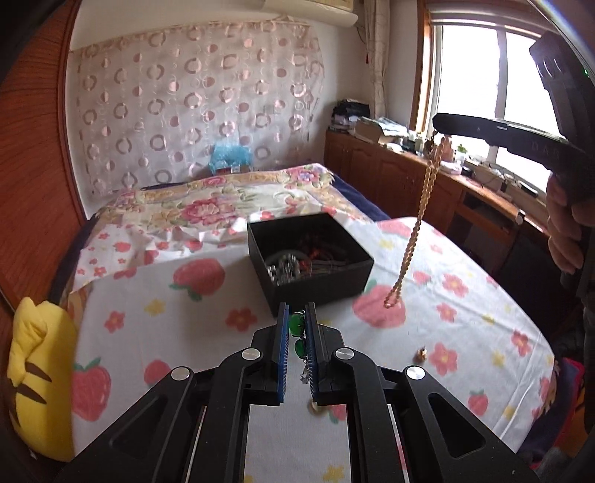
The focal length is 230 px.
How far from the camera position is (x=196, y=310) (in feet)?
0.835

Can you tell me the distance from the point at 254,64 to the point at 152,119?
0.971 meters

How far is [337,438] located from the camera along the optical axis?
150 millimetres

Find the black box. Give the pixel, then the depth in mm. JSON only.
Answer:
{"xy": [310, 256], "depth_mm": 312}

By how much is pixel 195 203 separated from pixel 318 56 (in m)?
1.805

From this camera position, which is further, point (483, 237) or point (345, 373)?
point (483, 237)

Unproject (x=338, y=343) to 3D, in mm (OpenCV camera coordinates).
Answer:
(17, 38, 88)

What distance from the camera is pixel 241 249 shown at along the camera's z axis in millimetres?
355

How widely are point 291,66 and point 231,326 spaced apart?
2.179 metres

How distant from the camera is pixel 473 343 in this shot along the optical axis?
22.6 centimetres

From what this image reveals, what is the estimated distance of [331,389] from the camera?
0.065m

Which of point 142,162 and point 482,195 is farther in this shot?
point 142,162

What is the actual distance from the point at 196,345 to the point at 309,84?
7.361 ft

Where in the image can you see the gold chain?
[413,230]

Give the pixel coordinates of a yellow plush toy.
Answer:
(40, 375)

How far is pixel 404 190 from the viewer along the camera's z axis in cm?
145.8

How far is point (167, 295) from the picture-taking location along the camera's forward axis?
0.266 m

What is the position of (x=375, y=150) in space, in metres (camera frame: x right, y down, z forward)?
(0.617, -0.809, 1.608)

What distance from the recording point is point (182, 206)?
1055 millimetres

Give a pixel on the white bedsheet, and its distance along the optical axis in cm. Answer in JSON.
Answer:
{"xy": [185, 334], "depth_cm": 22.5}

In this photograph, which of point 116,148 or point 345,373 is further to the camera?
point 116,148
